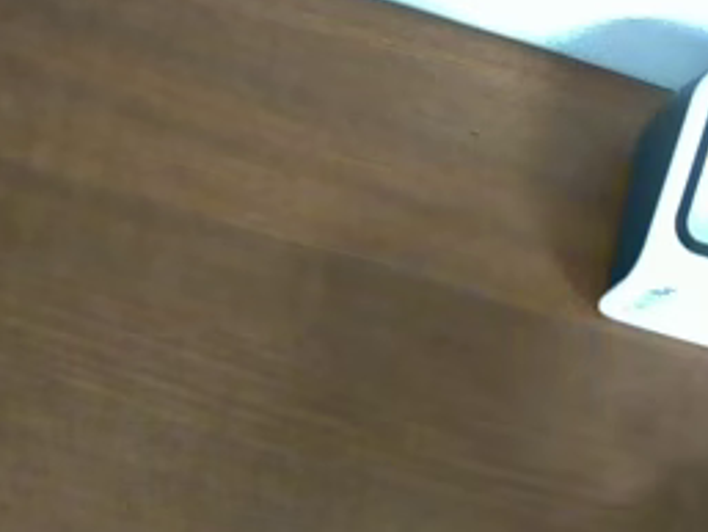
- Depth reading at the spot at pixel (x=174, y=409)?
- 43.6 cm.
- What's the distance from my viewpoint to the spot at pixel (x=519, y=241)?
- 49.5 cm.
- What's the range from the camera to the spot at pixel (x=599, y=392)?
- 48.2 cm.
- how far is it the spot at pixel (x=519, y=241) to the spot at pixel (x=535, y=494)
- 13.5 cm.
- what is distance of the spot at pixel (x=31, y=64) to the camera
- 46.5 cm.
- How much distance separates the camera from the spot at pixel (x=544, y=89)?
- 52.1 cm.
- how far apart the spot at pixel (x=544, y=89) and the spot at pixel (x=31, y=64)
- 28.3 cm.
